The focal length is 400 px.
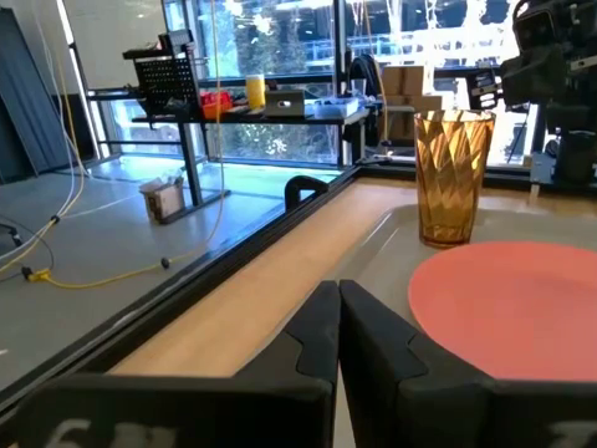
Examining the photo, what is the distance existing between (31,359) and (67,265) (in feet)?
2.91

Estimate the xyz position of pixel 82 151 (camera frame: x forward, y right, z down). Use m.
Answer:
(4.613, -2.482, -0.838)

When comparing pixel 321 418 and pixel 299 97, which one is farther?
pixel 299 97

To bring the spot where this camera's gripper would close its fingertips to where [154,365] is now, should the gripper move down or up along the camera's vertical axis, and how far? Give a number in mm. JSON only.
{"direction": "down", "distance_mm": 97}

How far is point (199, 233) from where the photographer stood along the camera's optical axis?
8.945 ft

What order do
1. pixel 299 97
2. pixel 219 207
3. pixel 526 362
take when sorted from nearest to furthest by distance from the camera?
1. pixel 526 362
2. pixel 299 97
3. pixel 219 207

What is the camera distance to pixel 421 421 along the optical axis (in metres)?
0.05

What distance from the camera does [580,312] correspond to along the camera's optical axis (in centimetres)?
36.5

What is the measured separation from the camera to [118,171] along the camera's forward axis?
4252mm

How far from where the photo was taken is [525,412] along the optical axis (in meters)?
0.04

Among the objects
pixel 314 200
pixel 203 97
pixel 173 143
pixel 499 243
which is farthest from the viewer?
pixel 173 143

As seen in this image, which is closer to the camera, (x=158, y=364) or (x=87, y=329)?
(x=158, y=364)

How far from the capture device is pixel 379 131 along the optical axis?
280.4 cm

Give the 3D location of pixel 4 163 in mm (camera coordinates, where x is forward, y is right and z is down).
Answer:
(4176, -3077, -632)

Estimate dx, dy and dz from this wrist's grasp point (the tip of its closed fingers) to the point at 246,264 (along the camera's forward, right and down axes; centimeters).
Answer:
(38.0, -7.3, 2.9)

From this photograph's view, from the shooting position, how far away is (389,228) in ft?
1.81

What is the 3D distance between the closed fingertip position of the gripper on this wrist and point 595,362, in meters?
0.31

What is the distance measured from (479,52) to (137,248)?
9.194 ft

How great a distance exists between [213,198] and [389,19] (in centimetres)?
198.4

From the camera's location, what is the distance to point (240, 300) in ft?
1.37

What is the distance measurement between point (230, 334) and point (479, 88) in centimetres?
48.8

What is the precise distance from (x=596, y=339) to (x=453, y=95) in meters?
3.14

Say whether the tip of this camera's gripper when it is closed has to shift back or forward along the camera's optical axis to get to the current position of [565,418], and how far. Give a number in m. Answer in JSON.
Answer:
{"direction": "back", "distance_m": 0.074}

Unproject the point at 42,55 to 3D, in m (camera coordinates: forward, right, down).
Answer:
(4.330, -2.764, -1.825)

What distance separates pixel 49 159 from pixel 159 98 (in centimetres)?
288.1

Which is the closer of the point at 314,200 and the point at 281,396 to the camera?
the point at 281,396

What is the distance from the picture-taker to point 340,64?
336.0 cm
